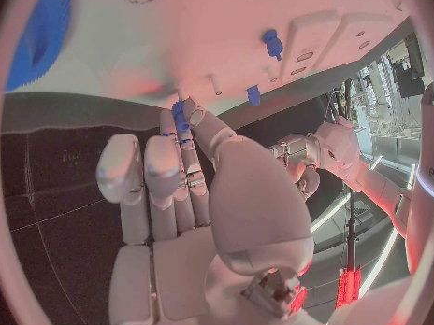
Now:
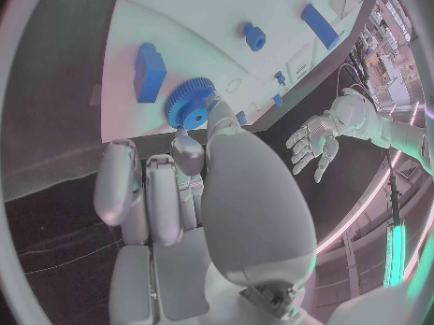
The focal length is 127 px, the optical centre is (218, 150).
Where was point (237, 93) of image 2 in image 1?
[165, 24]
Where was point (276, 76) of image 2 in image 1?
[266, 36]
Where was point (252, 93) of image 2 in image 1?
[209, 51]
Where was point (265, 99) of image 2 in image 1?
[234, 83]
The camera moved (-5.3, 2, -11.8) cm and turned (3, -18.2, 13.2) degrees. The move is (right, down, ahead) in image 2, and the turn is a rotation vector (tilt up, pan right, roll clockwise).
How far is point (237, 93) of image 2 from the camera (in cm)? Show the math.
Match in image 1: (165, 24)
Lens distortion: too large to triangulate
Estimated depth ≈ 18.6 cm
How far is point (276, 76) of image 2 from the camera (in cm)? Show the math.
Match in image 1: (266, 36)
Lens distortion: too large to triangulate
Estimated depth ≈ 19.6 cm
